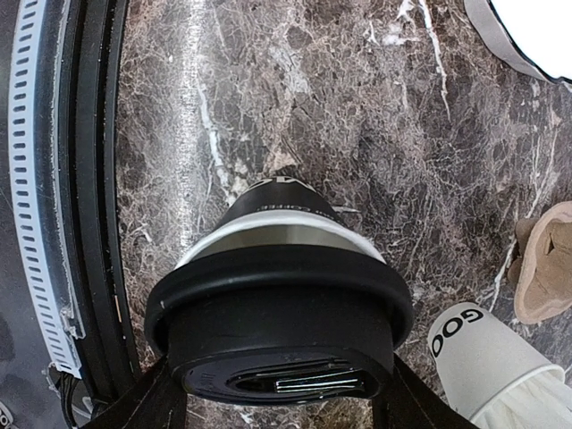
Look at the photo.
**Question:** Which would the camera see as farther away: the spot at <122, 58> or the spot at <63, 208>?
**Answer:** Probably the spot at <63, 208>.

**Question:** Which would the camera see as farther away: the spot at <36, 262> or the spot at <183, 381>?
**Answer:** Probably the spot at <36, 262>.

**Question:** What's the range from the camera to the spot at <59, 83>? In millimetres, please.
**Answer:** Its depth is about 188 mm.

**Question:** How far are the spot at <122, 58> and the spot at <277, 116> from each other? In millimetres, please.
**Answer:** Close to 124 mm.

